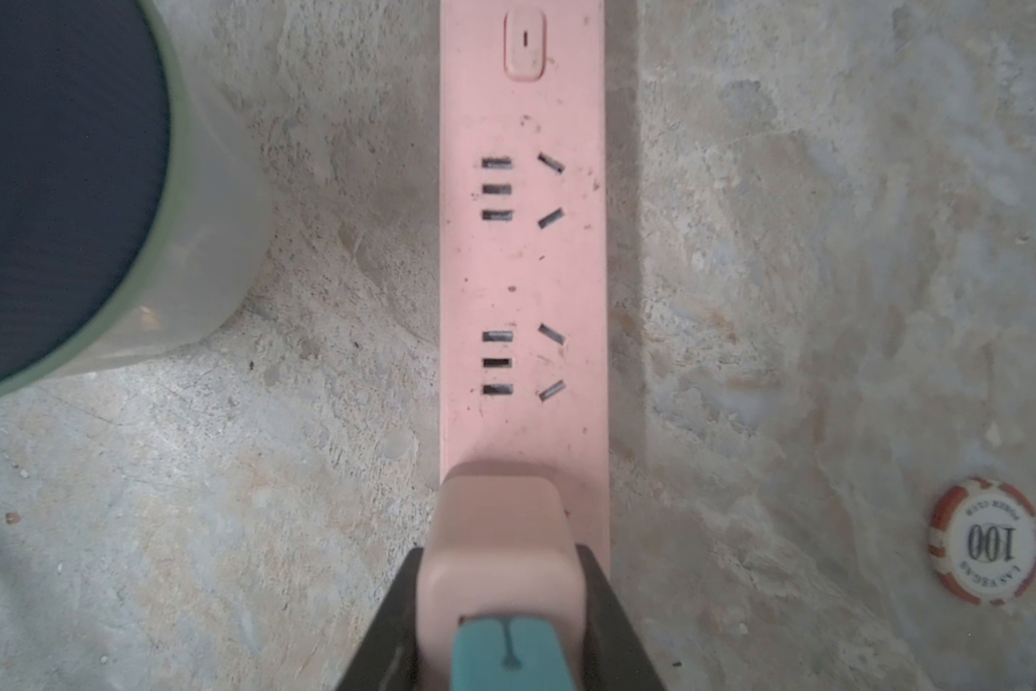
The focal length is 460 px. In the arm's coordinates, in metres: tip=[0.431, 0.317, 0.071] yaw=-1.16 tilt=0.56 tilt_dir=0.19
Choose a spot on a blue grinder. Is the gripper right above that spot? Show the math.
Blue grinder: at (3, 143)
Going straight down, the gripper lands at: (497, 569)
Gap right in the image ~ -0.066 m
Gap up in the image ~ 0.065 m
Image right, in the arm's axes = (cos(yaw), sin(yaw)) = (cos(-1.16), sin(-1.16)) = (0.399, -0.917)
Image up, in the arm's axes = (-sin(yaw), cos(yaw)) = (0.917, 0.399)
Move = gap right * image right + gap up * image up = -0.066 * (0.399, -0.917) + 0.065 * (0.917, 0.399) = (0.033, 0.086) m
New position = tip + move = (0.431, 0.317) + (0.033, 0.086) = (0.464, 0.403) m
Length of the move = sqrt(0.033**2 + 0.086**2) = 0.092 m
Lined up (within 0.02 m)? 0.092 >= 0.02, so no
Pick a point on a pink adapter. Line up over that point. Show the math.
Pink adapter: at (498, 531)
Going straight down, the gripper lands at: (497, 569)
Gap right in the image ~ -0.002 m
Gap up in the image ~ 0.013 m
Image right, in the arm's axes = (cos(yaw), sin(yaw)) = (cos(-1.16), sin(-1.16)) = (0.399, -0.917)
Image up, in the arm's axes = (-sin(yaw), cos(yaw)) = (0.917, 0.399)
Move = gap right * image right + gap up * image up = -0.002 * (0.399, -0.917) + 0.013 * (0.917, 0.399) = (0.011, 0.007) m
New position = tip + move = (0.431, 0.317) + (0.011, 0.007) = (0.442, 0.324) m
Length of the move = sqrt(0.011**2 + 0.007**2) = 0.013 m
Lined up before moving (within 0.02 m)? 0.013 < 0.02, so yes
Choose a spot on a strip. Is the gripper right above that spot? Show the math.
Strip: at (522, 268)
Going straight down, the gripper lands at: (497, 569)
Gap right in the image ~ 0.009 m
Gap up in the image ~ 0.061 m
Image right, in the arm's axes = (cos(yaw), sin(yaw)) = (cos(-1.16), sin(-1.16)) = (0.399, -0.917)
Image up, in the arm's axes = (-sin(yaw), cos(yaw)) = (0.917, 0.399)
Move = gap right * image right + gap up * image up = 0.009 * (0.399, -0.917) + 0.061 * (0.917, 0.399) = (0.060, 0.016) m
New position = tip + move = (0.431, 0.317) + (0.060, 0.016) = (0.491, 0.333) m
Length of the move = sqrt(0.060**2 + 0.016**2) = 0.062 m
Lined up (within 0.02 m)? 0.062 >= 0.02, so no
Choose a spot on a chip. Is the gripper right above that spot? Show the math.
Chip: at (983, 541)
Going straight down, the gripper lands at: (497, 569)
Gap right in the image ~ 0.179 m
Gap up in the image ~ -0.019 m, ignoring height (the point only appears above the landing spot because of the viewpoint)
Image right, in the arm's axes = (cos(yaw), sin(yaw)) = (cos(-1.16), sin(-1.16)) = (0.399, -0.917)
Image up, in the arm's axes = (-sin(yaw), cos(yaw)) = (0.917, 0.399)
Move = gap right * image right + gap up * image up = 0.179 * (0.399, -0.917) + (-0.019) * (0.917, 0.399) = (0.054, -0.172) m
New position = tip + move = (0.431, 0.317) + (0.054, -0.172) = (0.485, 0.145) m
Length of the move = sqrt(0.054**2 + (-0.172)**2) = 0.180 m
Lined up (within 0.02 m)? 0.180 >= 0.02, so no
